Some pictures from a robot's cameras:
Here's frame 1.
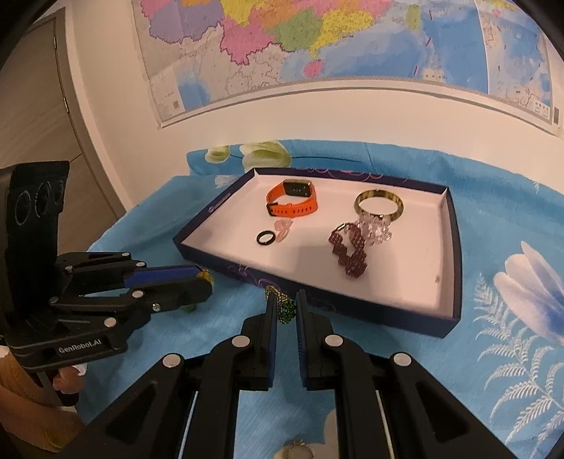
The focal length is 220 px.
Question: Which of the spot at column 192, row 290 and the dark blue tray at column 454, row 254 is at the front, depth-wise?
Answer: the spot at column 192, row 290

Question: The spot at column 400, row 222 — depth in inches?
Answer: roughly 9.2in

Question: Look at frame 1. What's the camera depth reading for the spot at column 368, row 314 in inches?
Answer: roughly 5.8in

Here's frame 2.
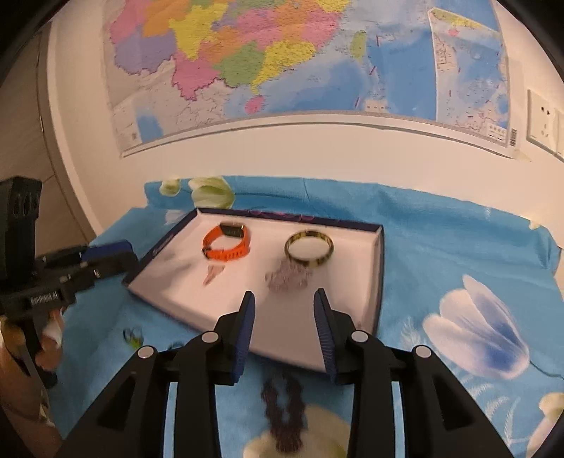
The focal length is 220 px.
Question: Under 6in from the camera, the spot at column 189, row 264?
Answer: no

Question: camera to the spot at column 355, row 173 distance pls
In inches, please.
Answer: roughly 12.3in

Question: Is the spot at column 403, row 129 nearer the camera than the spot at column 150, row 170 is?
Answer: yes

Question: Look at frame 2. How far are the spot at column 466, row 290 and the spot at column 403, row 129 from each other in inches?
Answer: roughly 9.0in

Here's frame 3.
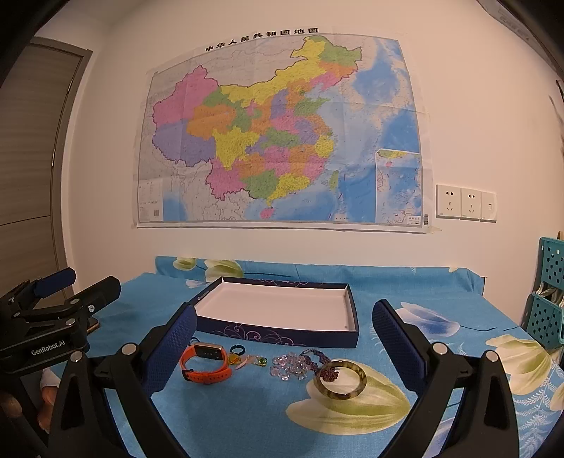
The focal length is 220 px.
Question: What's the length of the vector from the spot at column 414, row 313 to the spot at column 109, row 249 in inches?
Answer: roughly 43.2in

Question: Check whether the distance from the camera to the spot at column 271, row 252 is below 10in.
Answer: no

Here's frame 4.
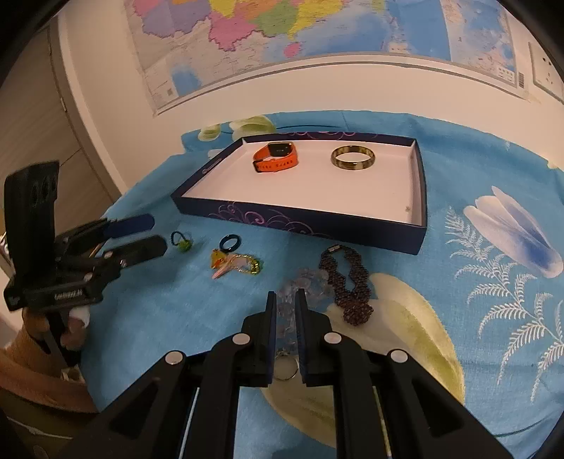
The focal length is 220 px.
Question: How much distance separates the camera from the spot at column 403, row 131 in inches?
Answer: roughly 11.3in

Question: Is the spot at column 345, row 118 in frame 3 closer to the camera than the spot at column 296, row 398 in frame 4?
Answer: no

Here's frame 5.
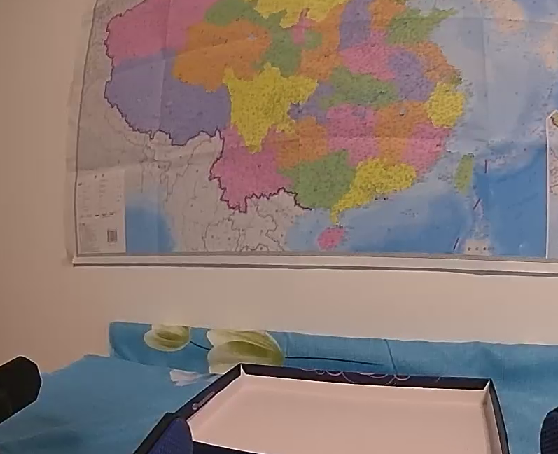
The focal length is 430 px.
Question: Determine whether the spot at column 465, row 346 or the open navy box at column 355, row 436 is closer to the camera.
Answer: the open navy box at column 355, row 436

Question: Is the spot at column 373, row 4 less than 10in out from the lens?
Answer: no

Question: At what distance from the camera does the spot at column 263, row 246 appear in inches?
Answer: roughly 23.7in

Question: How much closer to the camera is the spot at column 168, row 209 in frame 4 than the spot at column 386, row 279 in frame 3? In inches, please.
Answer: 7.7in

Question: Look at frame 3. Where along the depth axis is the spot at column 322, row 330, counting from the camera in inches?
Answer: roughly 13.4in

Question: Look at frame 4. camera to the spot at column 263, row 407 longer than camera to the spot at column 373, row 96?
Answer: no

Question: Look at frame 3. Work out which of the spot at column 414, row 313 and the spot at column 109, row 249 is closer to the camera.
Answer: the spot at column 414, row 313

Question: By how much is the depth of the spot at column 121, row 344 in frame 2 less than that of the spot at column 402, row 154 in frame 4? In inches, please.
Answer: 2.7in

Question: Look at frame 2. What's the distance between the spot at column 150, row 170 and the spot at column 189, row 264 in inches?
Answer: roughly 15.5in

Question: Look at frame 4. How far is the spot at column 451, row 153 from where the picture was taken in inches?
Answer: roughly 9.9in

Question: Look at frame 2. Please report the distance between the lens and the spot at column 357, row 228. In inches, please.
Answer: roughly 10.4in

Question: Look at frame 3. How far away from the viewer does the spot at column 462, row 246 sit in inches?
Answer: roughly 18.2in

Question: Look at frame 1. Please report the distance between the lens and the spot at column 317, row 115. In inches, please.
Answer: roughly 13.7in

